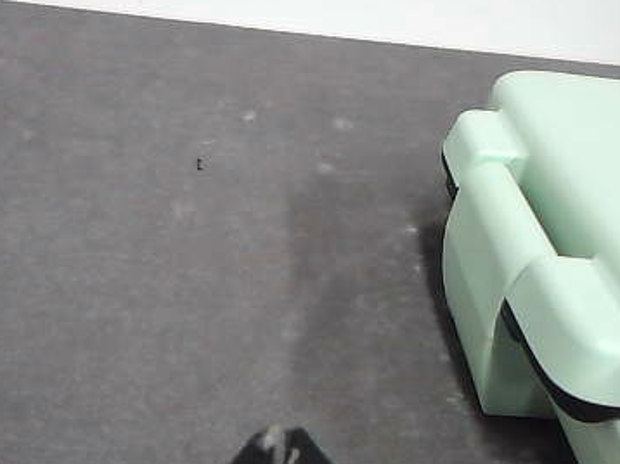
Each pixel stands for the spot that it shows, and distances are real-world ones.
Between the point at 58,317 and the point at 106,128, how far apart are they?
0.191m

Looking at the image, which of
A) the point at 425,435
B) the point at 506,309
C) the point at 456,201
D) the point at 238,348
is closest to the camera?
the point at 506,309

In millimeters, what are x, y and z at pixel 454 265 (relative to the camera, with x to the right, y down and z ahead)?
(62, 15, 337)

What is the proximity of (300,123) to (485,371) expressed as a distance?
279mm

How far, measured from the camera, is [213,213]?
0.413 m

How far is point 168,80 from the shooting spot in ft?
1.869

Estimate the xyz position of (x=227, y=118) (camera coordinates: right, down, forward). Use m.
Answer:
(-0.055, -0.076, 0.526)

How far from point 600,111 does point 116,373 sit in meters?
0.237

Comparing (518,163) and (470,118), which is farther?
(470,118)

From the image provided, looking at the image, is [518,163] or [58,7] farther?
[58,7]

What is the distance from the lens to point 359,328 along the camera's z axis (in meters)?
0.344

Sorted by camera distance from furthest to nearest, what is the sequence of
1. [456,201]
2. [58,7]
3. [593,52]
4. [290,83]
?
[593,52], [58,7], [290,83], [456,201]

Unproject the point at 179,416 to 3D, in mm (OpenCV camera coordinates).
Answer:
(-48, 68, 284)

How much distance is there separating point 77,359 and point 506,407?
0.545 feet

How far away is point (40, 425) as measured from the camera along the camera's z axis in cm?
27.1

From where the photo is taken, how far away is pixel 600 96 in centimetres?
37.4

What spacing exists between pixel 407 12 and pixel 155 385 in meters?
0.506

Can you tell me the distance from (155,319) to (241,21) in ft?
1.425

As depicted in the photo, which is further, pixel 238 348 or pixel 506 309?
pixel 238 348

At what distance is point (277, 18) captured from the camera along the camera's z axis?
705 mm

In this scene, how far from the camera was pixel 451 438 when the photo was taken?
0.292 metres

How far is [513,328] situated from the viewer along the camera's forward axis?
26.3 cm

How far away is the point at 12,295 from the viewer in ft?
1.090
